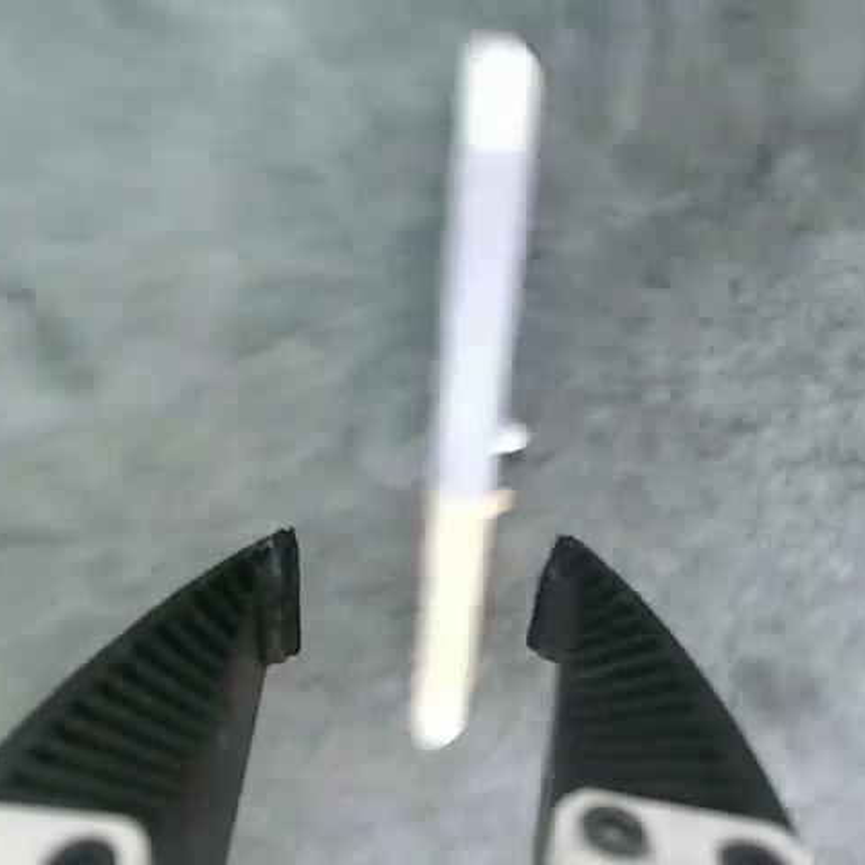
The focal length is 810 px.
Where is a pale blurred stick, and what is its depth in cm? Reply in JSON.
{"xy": [480, 323], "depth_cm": 13.5}
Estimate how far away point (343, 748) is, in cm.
18.7
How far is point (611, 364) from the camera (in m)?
0.148
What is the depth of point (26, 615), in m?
0.175
